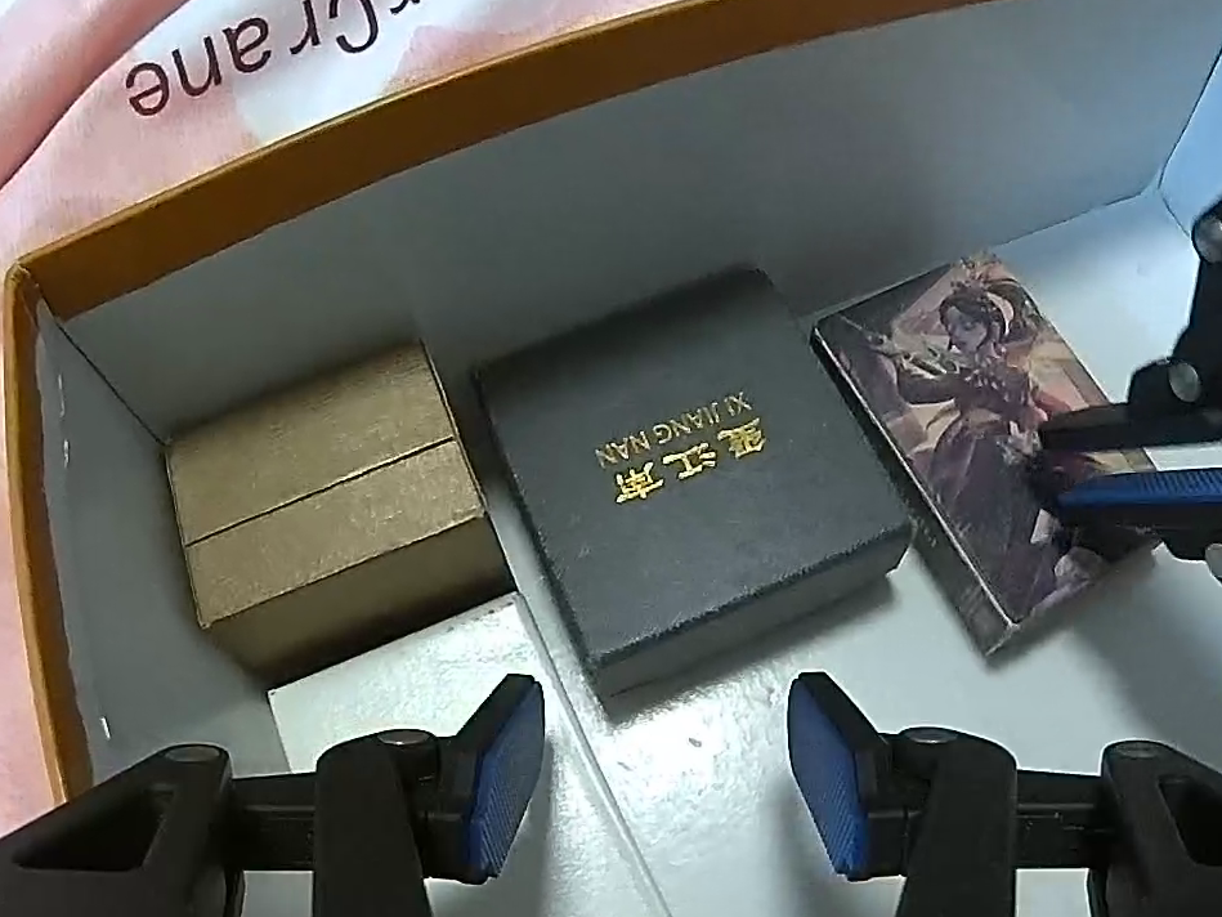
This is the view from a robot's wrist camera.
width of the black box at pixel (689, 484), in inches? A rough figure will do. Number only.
3
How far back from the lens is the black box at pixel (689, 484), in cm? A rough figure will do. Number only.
19
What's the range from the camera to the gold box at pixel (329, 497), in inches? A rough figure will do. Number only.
7
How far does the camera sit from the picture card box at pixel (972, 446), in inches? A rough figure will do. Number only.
8
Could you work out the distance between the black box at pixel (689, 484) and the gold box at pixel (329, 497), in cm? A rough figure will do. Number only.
7
